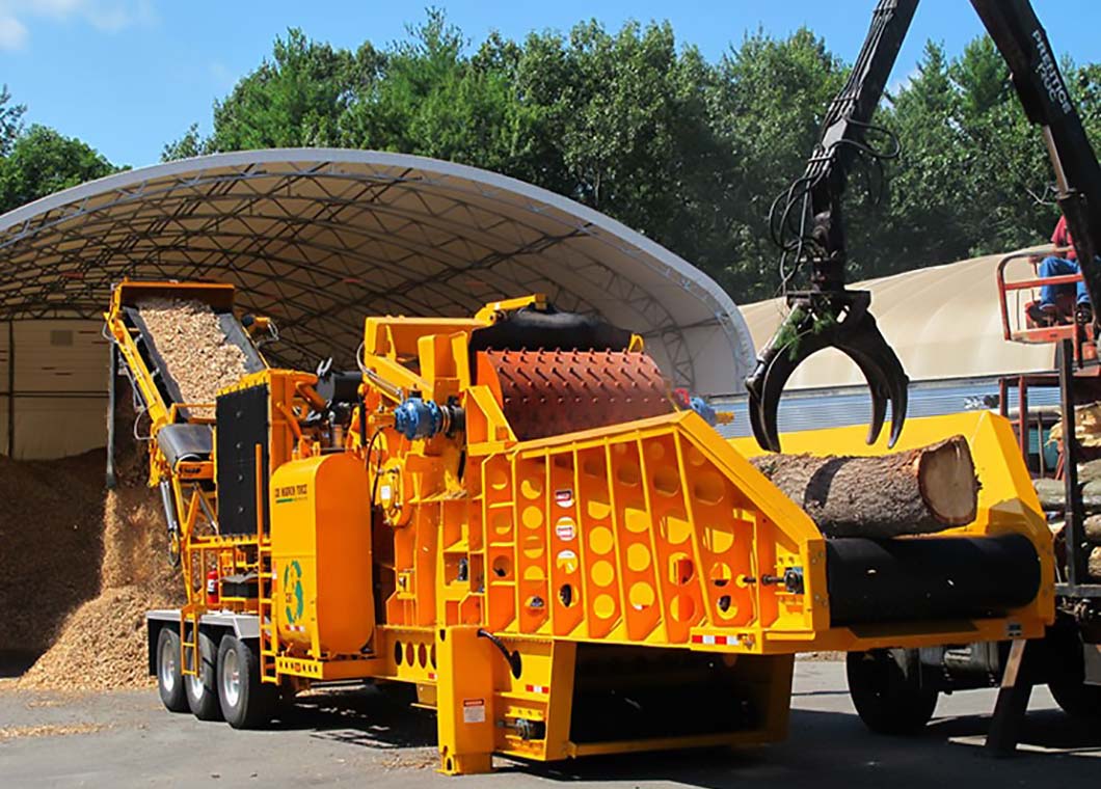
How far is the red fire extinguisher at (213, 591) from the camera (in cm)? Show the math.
Opposite edges: (213, 569), (212, 609)
Physical size ≈ 37.3 cm
Size in the image = √((213 - 212)² + (609 - 569)²) = 40 px
Focal length ≈ 1460 px
Depth = focal length · physical size / size in the image = 1460 · 37.3 / 40 = 1361.4 cm
